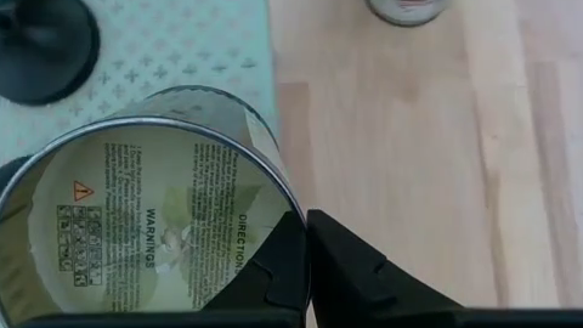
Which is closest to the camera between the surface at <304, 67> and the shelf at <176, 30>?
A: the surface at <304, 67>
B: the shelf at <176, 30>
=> B: the shelf at <176, 30>
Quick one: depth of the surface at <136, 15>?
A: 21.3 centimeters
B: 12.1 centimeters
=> A: 21.3 centimeters
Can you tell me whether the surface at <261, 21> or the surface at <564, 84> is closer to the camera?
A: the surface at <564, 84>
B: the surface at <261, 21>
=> B: the surface at <261, 21>
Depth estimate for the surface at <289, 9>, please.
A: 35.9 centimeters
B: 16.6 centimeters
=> A: 35.9 centimeters
